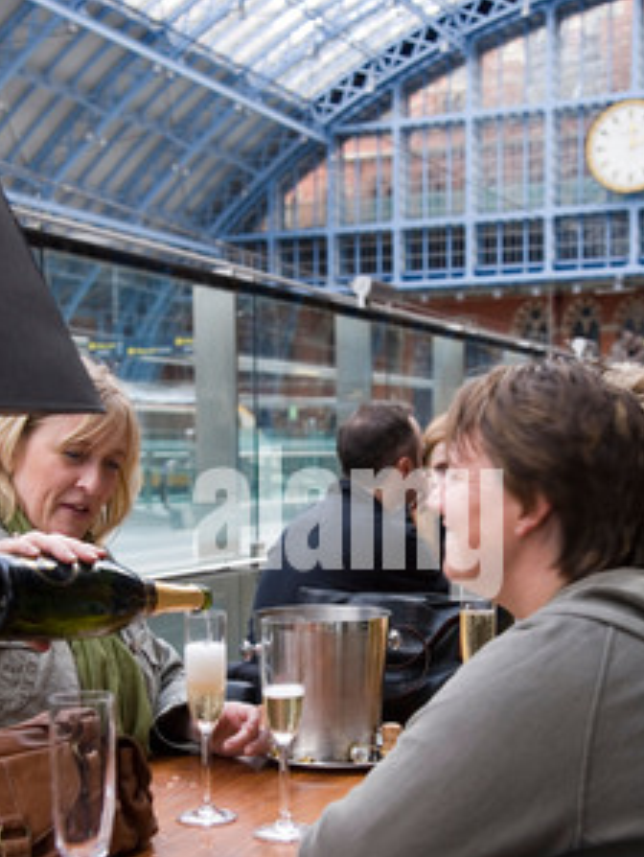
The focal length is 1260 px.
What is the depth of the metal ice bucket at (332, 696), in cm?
191.8
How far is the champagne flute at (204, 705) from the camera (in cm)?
170.3
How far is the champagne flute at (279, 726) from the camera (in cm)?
167.9
